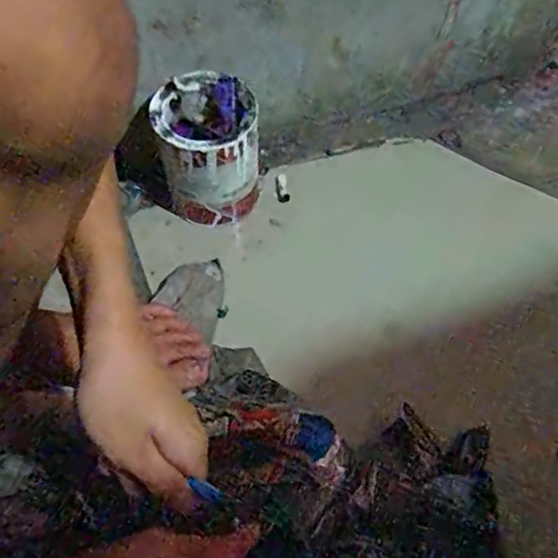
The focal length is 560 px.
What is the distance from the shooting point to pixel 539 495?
1.612ft

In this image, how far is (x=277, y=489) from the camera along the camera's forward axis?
1.630 ft

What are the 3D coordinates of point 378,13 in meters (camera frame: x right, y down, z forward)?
(0.114, -0.304, 0.642)

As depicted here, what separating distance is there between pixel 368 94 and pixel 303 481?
0.48 m

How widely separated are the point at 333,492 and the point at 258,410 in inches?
3.81

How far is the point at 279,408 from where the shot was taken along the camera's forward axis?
0.52 metres

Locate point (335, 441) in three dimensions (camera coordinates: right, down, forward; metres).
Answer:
(0.050, 0.146, 0.505)

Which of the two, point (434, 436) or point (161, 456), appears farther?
point (434, 436)

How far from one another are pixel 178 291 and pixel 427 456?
0.984ft

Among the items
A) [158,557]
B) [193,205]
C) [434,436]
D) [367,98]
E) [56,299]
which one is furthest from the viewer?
[367,98]

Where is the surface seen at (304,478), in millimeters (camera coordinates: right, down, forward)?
(22, 177, 499)

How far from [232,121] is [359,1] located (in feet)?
0.67

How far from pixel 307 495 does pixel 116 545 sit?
0.535 ft

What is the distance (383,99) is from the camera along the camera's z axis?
0.73m

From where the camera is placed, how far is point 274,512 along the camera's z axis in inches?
19.28

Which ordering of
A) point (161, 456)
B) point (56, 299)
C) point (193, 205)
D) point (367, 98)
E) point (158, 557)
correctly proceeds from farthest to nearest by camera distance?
point (367, 98), point (193, 205), point (56, 299), point (158, 557), point (161, 456)

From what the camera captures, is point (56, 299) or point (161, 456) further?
point (56, 299)

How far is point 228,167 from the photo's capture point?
58.4 cm

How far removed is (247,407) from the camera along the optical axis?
1.700 feet

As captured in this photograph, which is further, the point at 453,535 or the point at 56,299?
the point at 56,299

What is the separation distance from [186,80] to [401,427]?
1.362 feet

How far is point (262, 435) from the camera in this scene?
1.666 feet

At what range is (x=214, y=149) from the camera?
556mm
